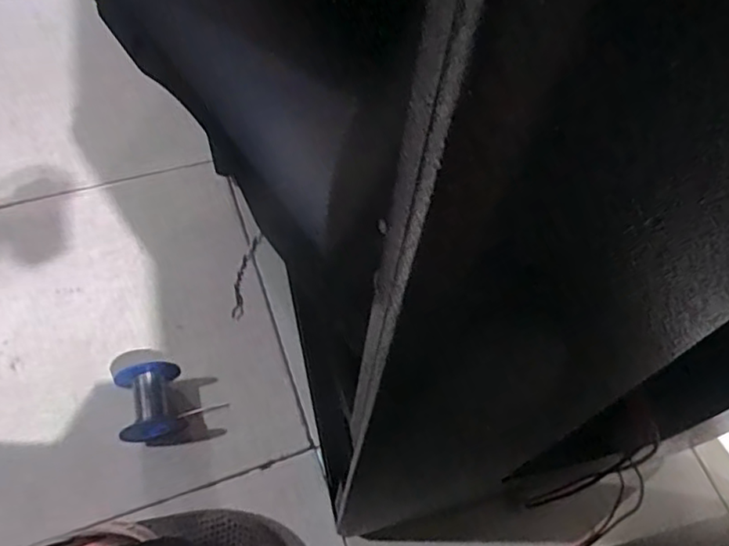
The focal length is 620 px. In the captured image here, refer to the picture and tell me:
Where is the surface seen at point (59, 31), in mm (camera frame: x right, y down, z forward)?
(-387, -305, 810)

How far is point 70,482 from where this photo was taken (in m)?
0.615

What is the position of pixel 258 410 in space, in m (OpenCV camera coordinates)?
(-0.112, 0.143, 0.657)

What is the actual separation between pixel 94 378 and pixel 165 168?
0.870 feet

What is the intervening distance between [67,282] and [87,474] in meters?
0.207

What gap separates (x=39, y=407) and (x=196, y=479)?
17.4cm

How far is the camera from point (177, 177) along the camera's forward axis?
0.771 metres

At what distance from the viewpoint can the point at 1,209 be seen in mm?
730

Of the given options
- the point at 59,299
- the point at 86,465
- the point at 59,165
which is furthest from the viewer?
the point at 59,165

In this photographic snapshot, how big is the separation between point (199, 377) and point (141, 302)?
10.8 centimetres

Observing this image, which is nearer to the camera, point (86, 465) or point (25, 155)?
point (86, 465)

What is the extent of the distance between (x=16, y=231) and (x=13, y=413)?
20.8cm

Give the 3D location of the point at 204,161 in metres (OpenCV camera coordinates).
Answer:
(-0.197, -0.137, 0.775)

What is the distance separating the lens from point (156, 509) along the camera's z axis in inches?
23.88

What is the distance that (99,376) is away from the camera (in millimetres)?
659

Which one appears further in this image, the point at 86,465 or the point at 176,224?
the point at 176,224

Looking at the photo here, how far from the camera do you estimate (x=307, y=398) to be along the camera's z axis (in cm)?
66.6

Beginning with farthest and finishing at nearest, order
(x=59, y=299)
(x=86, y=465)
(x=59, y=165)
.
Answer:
(x=59, y=165) → (x=59, y=299) → (x=86, y=465)

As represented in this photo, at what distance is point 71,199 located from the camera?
745 millimetres

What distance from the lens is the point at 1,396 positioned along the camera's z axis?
643mm

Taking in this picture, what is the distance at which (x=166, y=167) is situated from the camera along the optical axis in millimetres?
774

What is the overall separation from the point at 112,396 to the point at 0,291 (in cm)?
17.1
